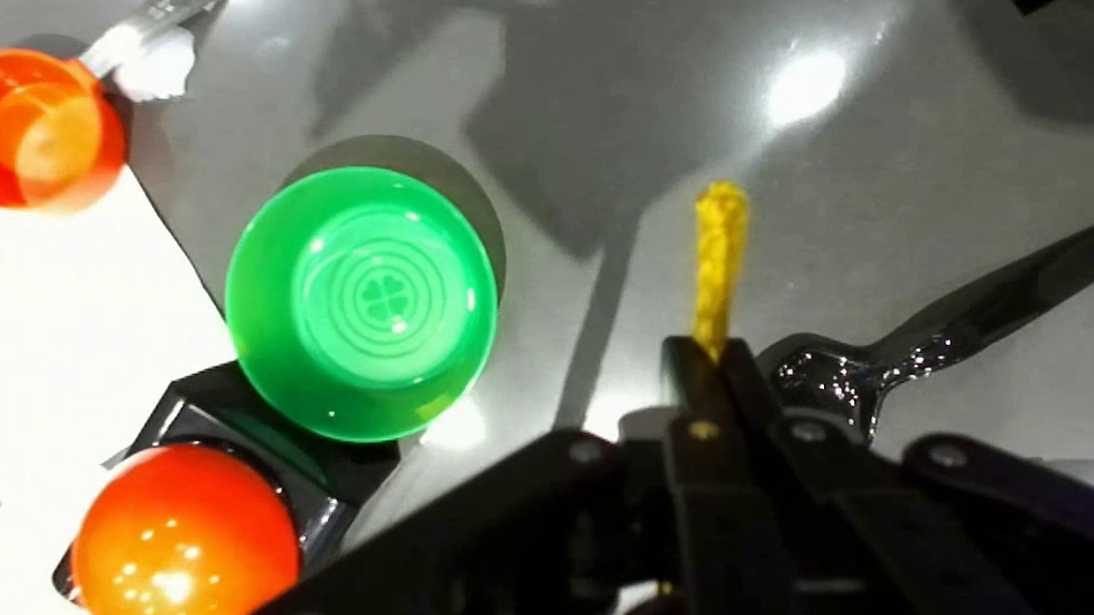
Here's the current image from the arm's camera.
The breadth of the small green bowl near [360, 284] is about 0.120m.
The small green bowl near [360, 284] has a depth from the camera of 0.395m.
